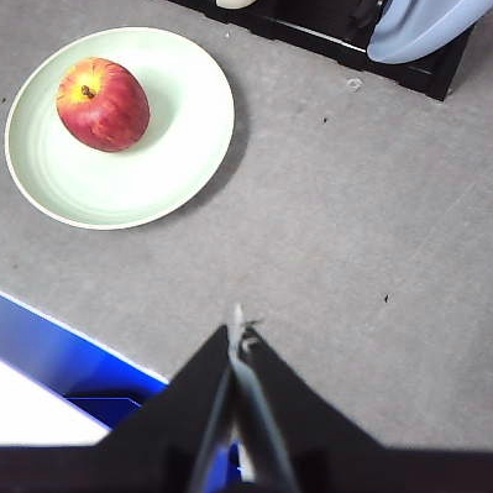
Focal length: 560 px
1. Estimate depth: the red apple at (103, 103). Use inches. Answer in a sentence.
It's about 17.1 inches away.
2. How much distance separates the camera from the pale green plate at (164, 147)? Use inches. Answer in a sentence.
I'd say 19.3 inches.
3. how wide the pale green plate at (164, 147) is? Use inches. Answer in a sentence.
It's about 8.0 inches across.
4. How wide is the red apple at (103, 103), for grasping purposes? Use inches. Answer in a sentence.
I'd put it at 3.0 inches.
